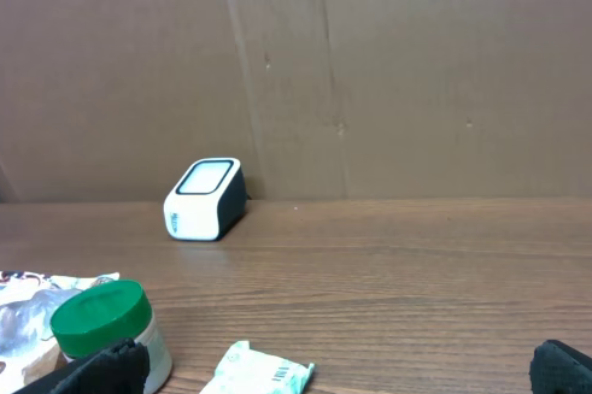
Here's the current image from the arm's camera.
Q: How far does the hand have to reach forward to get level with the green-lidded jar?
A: 6.4 inches.
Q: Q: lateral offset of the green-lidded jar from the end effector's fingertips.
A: 7.3 inches to the left.
